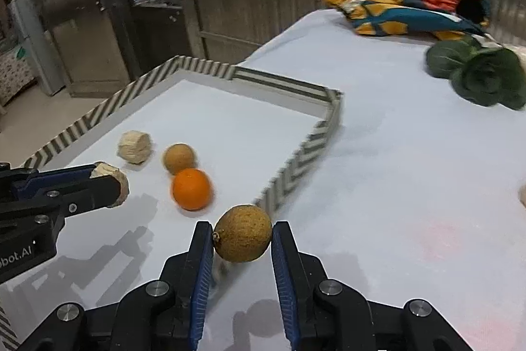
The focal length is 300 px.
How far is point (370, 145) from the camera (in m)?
0.255
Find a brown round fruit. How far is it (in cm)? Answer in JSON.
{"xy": [243, 230], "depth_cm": 11.3}
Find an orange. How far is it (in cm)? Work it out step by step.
Position in the image: (192, 189)
Edges: (191, 168), (191, 210)
Span in pixels = 210 − 168 = 42 px
Physical span ≈ 3.1 cm
Distance from the camera = focal length × physical span / span in pixels = 300 × 3.1 / 42 = 22.1 cm
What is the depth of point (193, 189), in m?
0.215
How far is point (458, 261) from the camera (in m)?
0.158
